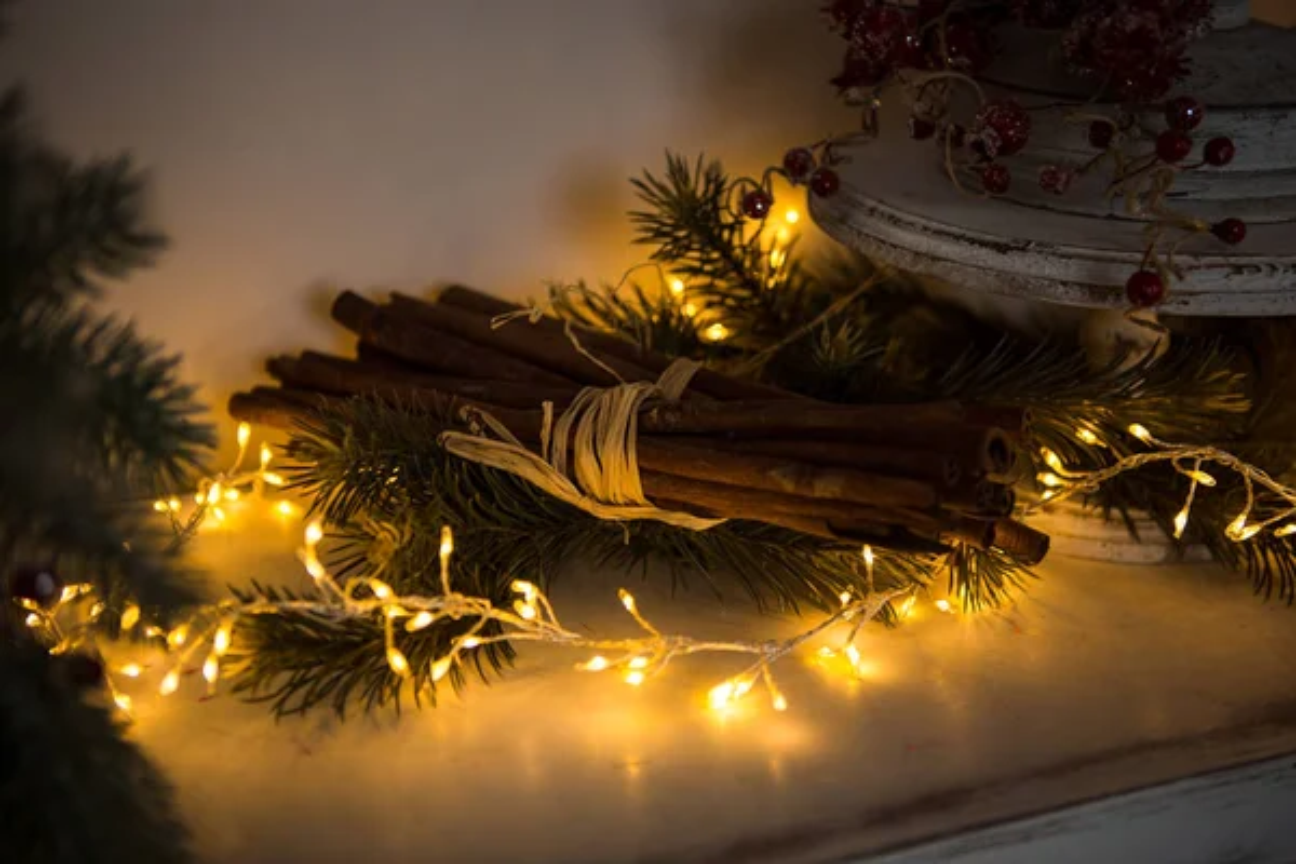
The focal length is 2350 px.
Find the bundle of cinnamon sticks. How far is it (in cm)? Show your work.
Position in the image: (683, 437)
Edge pixels: (275, 359), (1046, 541)
Apparent size = √((1046 - 275)² + (541 - 359)²) = 792 px
Real size ≈ 24.0 cm
Depth = focal length · real size / apparent size = 2350 · 24.0 / 792 = 71.2 cm
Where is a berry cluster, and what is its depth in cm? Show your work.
Position in the image: (798, 176)
Edge pixels: (741, 208), (837, 158)
Apparent size = √((837 - 741)² + (208 - 158)²) = 108 px
Real size ≈ 3.7 cm
Depth = focal length · real size / apparent size = 2350 · 3.7 / 108 = 80.5 cm
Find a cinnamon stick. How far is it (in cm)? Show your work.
Position in the image: (614, 346)
Edge pixels: (441, 290), (804, 398)
Apparent size = √((804 - 441)² + (398 - 290)²) = 379 px
Real size ≈ 13.0 cm
Depth = focal length · real size / apparent size = 2350 · 13.0 / 379 = 80.6 cm
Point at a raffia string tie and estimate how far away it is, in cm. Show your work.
Position in the image: (588, 450)
Edge pixels: (448, 450), (722, 519)
Apparent size = √((722 - 448)² + (519 - 450)²) = 283 px
Real size ≈ 8.7 cm
Depth = focal length · real size / apparent size = 2350 · 8.7 / 283 = 72.2 cm
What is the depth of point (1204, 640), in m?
0.739
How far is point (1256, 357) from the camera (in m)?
0.796
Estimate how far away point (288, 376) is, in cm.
84.6
